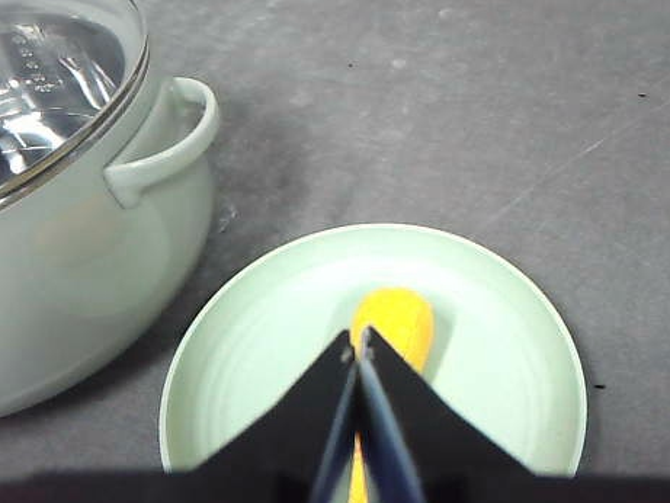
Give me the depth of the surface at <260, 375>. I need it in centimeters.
about 34.9 centimeters
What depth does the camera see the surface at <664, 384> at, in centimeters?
about 32.0 centimeters
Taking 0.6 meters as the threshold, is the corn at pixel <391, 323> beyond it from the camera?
no
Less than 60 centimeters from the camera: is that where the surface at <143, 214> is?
yes
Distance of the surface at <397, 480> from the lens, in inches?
about 3.5 inches
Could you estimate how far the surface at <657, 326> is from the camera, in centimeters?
about 34.0 centimeters
